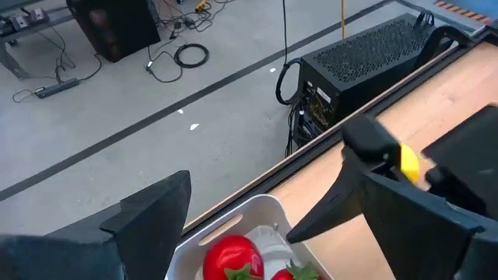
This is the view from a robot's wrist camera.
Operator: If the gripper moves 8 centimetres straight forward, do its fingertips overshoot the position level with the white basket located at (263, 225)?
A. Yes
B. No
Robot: B. No
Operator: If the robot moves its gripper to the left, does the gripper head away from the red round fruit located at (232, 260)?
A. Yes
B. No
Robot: B. No
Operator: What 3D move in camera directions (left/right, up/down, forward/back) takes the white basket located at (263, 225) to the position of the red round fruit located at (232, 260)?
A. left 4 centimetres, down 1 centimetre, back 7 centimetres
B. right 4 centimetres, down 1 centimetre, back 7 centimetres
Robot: A. left 4 centimetres, down 1 centimetre, back 7 centimetres
